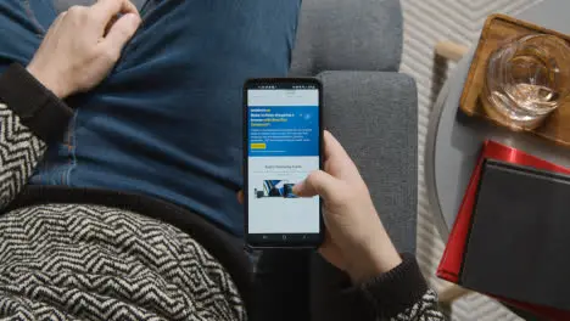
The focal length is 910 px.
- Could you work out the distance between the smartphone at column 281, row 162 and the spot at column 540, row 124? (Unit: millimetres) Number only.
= 260
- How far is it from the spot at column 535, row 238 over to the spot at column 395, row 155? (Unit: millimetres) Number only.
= 160
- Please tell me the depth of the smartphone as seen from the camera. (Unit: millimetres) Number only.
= 835
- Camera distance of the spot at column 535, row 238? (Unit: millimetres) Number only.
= 853
